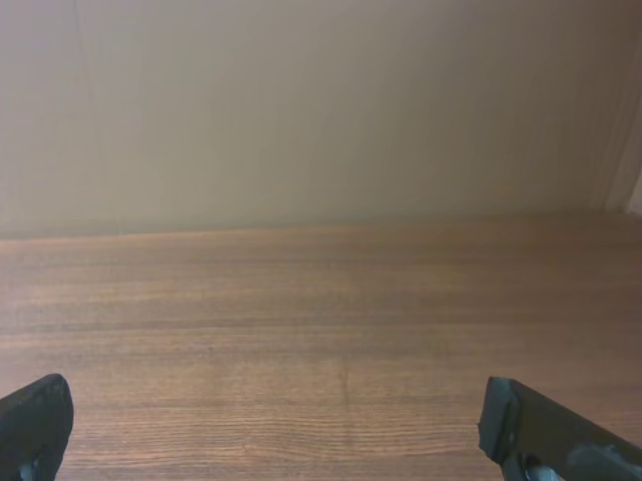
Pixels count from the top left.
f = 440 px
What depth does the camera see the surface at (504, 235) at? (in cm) Depth: 62 cm.
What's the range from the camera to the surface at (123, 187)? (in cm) Around 60 cm.
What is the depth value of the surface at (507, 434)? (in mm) 91 mm.
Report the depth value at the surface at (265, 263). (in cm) It's roughly 54 cm from the lens.
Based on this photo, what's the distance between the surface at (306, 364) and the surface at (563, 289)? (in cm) Approximately 30 cm.
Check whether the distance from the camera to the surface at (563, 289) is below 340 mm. no
